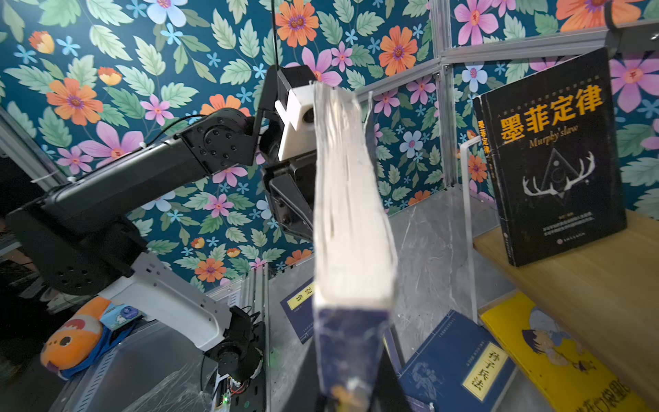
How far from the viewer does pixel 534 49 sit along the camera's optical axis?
17.28 inches

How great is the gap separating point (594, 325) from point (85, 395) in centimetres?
103.4

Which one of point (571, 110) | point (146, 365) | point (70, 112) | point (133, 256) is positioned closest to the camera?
point (571, 110)

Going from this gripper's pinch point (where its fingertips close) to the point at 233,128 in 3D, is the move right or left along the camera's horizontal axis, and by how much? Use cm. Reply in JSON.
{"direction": "left", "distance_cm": 12.7}

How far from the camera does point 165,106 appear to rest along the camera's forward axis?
21.55 inches

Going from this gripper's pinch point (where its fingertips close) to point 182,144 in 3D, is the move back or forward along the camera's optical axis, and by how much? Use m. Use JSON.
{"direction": "forward", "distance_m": 0.177}

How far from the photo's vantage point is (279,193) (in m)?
0.227

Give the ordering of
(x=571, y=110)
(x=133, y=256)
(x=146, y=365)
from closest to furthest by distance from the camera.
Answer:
(x=571, y=110) < (x=133, y=256) < (x=146, y=365)

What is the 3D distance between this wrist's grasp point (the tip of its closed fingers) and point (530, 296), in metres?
0.294

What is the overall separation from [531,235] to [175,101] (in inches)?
28.67

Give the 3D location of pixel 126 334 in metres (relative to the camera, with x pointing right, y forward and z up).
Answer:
(-0.641, 0.693, -0.377)

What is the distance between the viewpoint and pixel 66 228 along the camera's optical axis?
0.274m

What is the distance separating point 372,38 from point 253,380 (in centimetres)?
82.1

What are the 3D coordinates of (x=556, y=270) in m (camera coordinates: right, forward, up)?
(0.263, 0.280, -0.080)

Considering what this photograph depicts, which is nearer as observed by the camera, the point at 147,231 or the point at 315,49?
the point at 315,49

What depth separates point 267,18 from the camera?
54.1 centimetres

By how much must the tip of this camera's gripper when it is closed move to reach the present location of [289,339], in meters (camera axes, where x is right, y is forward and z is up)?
(-0.124, 0.466, -0.265)

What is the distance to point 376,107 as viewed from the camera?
2.286ft

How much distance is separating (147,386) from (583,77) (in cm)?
97.0

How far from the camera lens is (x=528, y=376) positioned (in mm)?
346

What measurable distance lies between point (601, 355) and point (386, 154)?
2.037ft

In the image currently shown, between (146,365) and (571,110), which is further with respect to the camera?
(146,365)

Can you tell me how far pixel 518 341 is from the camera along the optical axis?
0.376 metres

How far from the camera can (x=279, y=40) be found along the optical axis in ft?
1.876

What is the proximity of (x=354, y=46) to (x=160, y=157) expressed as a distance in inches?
21.47

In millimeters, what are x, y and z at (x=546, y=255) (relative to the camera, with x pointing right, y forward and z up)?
(258, 289, -65)

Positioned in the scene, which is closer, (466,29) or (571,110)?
(571,110)
